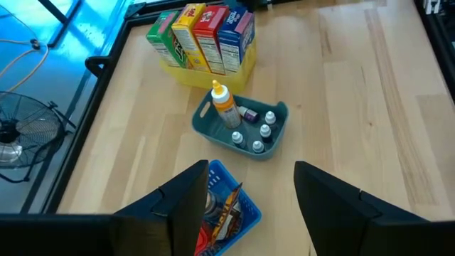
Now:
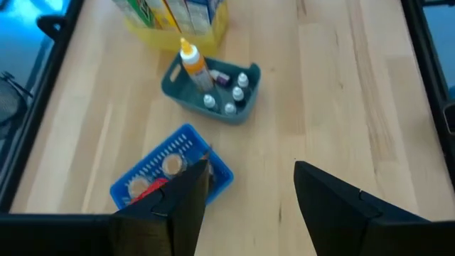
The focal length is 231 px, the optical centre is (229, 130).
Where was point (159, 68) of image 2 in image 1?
[190, 103]
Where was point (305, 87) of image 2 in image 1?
[332, 124]
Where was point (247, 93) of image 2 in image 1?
[274, 130]
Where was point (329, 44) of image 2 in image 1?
[356, 81]
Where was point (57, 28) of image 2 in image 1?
[101, 67]
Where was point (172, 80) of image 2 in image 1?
[201, 116]
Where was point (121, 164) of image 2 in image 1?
hidden
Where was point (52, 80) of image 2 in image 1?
[93, 112]
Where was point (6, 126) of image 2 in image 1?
[46, 149]
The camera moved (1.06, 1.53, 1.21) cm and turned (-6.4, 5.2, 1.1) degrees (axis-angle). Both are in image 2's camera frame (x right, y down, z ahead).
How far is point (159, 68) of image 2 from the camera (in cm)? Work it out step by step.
Same point in image 1: (190, 103)
Lens distortion: small
Corrected for the turn = (190, 103) rotated by (6.4, -5.2, -1.1) degrees = (166, 77)
Disparity in y = 77 − 68 = 9 px, too small to triangulate
Depth ≈ 47.0 cm
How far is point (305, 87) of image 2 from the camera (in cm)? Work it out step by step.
Same point in image 1: (332, 124)
Lens distortion: small
Corrected for the turn = (332, 124) rotated by (6.4, -5.2, -1.1) degrees = (308, 97)
Disparity in y = 97 − 87 = 10 px
Pixels from centre = 97 − 130 = -33 px
Depth = (focal length × move down − pixels from centre × move ahead) ÷ disparity = (231 × 1.53 − (-33) × 1.21) ÷ 10 = (353.43 − (-39.93)) ÷ 10 = 393.36 ÷ 10 = 39.3 cm
